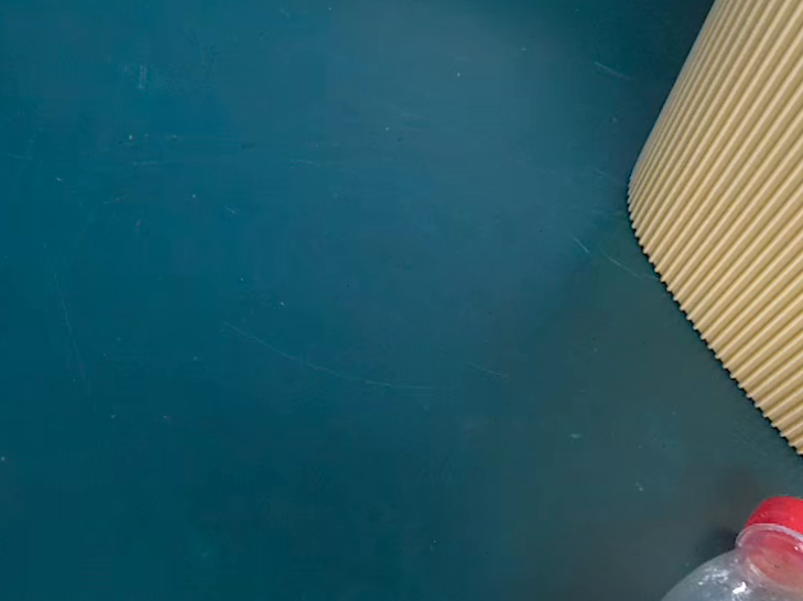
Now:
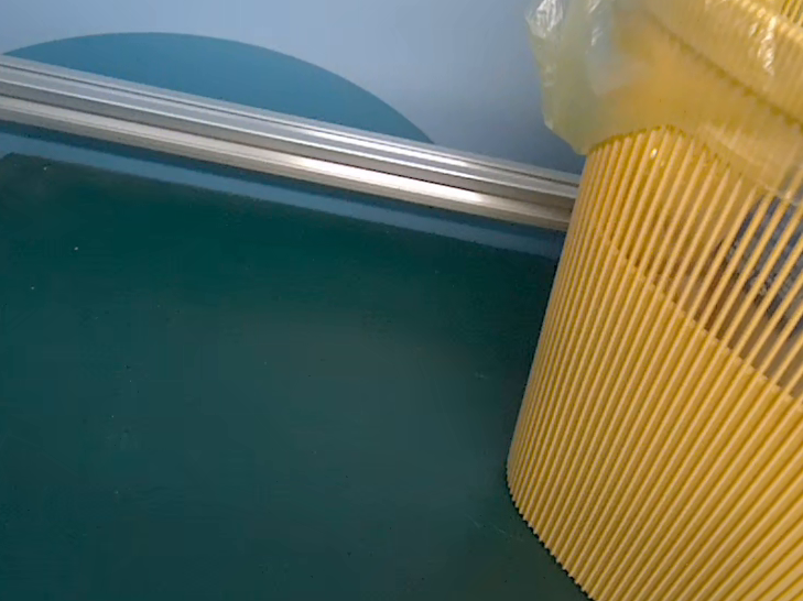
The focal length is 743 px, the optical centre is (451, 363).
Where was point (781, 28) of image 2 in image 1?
out of view
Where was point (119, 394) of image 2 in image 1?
[139, 16]
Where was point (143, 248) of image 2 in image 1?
out of view
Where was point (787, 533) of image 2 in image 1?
out of view
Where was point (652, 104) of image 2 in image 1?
out of view
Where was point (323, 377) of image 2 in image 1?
[403, 38]
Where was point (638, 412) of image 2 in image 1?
out of view
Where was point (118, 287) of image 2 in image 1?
out of view
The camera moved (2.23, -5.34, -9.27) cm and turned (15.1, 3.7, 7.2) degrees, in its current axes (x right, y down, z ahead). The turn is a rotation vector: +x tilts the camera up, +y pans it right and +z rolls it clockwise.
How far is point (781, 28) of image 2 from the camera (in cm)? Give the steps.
Same point in image 1: out of view, so can't triangulate
Depth by eye ≈ 21.2 cm
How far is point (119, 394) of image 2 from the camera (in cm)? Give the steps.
Same point in image 1: (139, 16)
Lens distortion: small, but non-square pixels can throw off triangulation
Depth by eye ≈ 44.5 cm
